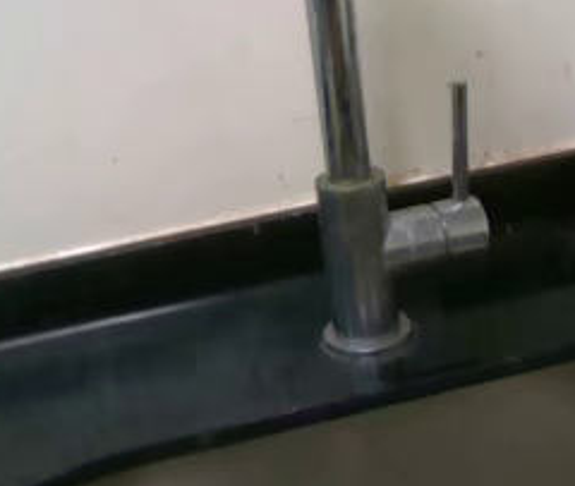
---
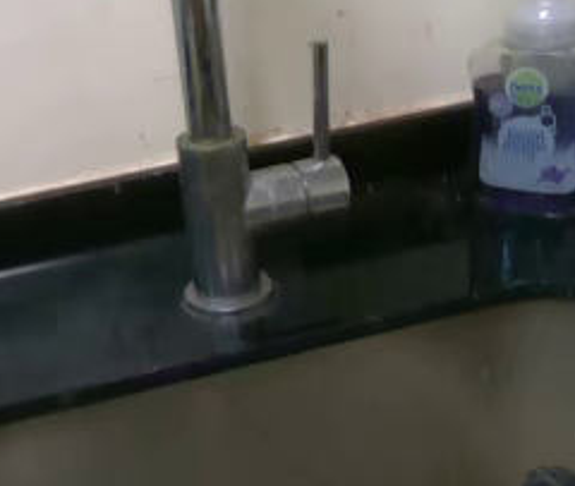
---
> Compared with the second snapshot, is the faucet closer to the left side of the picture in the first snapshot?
No.
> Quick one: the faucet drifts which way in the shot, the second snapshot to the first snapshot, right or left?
Right.
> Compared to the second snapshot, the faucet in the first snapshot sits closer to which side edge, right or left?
Right.
